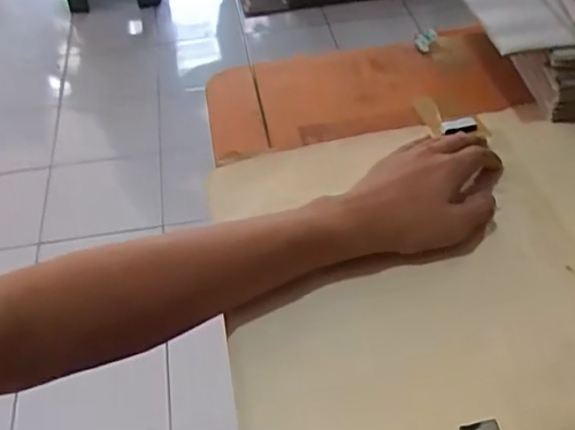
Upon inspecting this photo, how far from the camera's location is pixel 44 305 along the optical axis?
0.411m

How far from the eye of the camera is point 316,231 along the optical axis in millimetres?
477

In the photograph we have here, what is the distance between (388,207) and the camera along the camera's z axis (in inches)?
19.14

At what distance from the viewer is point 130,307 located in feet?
1.455

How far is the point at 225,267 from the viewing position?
1.512ft

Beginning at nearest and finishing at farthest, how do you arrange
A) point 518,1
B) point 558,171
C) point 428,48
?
point 558,171, point 518,1, point 428,48

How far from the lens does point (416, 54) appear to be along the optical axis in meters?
0.753

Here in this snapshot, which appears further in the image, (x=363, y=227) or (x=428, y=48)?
(x=428, y=48)

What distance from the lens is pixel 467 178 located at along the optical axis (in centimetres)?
52.6

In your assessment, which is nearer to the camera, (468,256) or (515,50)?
(468,256)

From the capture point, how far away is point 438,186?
499 mm

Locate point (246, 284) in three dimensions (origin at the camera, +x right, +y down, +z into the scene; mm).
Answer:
(-29, 49, 473)

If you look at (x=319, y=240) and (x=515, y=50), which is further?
(x=515, y=50)

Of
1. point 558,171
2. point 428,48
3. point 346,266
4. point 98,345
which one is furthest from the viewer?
point 428,48

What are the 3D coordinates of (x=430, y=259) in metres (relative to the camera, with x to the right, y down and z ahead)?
(0.109, 0.034, 0.504)

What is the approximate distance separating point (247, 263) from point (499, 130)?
12.14 inches

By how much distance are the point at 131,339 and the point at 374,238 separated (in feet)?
0.604

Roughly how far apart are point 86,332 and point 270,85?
41.3 cm

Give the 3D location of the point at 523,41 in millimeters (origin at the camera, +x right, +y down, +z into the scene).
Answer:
(216, -158, 604)

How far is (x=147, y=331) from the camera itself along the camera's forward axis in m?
0.456

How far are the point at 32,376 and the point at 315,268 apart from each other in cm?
20.0

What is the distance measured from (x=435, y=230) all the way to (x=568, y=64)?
0.218 meters

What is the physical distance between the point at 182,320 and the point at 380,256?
0.151 meters
